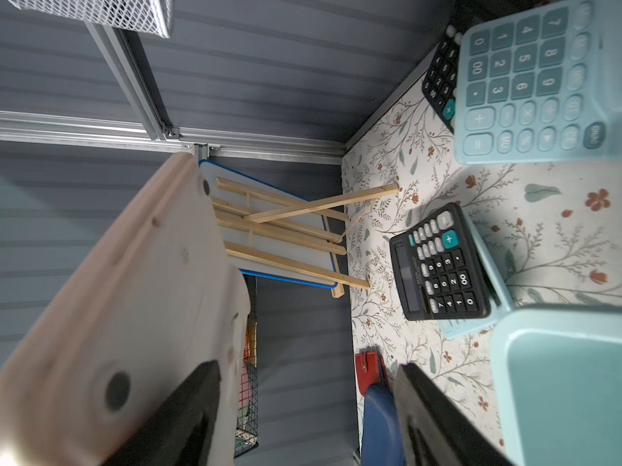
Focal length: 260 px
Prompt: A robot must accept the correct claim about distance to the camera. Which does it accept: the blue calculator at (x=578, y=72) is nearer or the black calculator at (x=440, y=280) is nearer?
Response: the blue calculator is nearer

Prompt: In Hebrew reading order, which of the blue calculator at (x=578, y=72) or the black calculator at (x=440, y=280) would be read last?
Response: the black calculator

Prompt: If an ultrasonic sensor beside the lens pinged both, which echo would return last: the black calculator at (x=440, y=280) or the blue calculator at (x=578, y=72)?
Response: the black calculator

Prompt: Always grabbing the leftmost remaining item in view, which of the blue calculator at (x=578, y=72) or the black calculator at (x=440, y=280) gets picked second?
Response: the blue calculator

